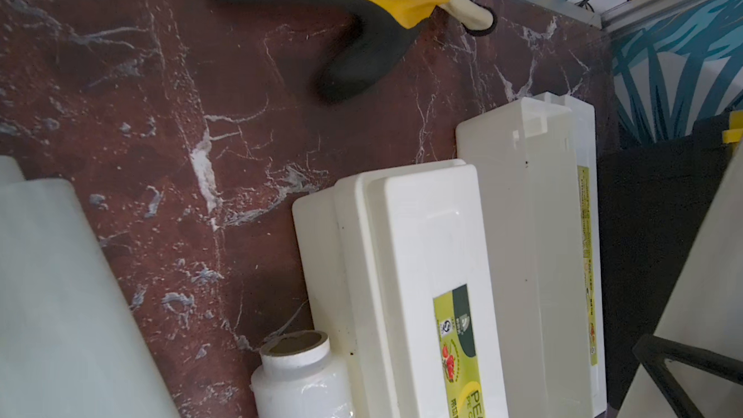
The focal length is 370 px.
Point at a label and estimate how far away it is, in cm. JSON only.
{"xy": [585, 170], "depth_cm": 43.0}
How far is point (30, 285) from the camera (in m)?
0.123
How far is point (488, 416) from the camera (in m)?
0.216
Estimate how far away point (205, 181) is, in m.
0.217
